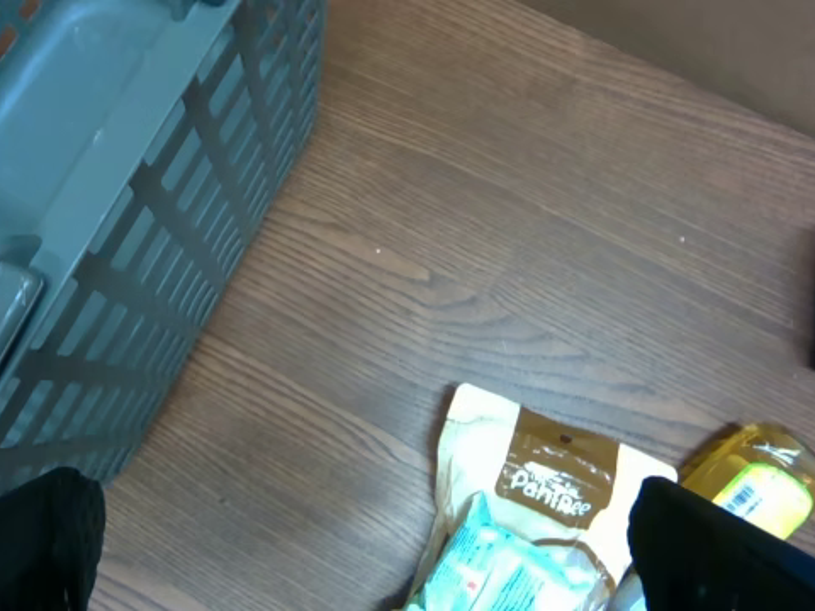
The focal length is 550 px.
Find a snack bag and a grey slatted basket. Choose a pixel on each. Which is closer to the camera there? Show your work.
Snack bag: pixel (552, 477), depth: about 35.1 cm
Grey slatted basket: pixel (61, 136), depth: about 42.0 cm
Compare the depths: 35.1 < 42.0
Closer: snack bag
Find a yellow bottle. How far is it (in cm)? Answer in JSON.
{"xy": [759, 476], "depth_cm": 35.5}
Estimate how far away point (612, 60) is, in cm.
46.3
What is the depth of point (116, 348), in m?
0.240
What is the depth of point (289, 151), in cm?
36.7
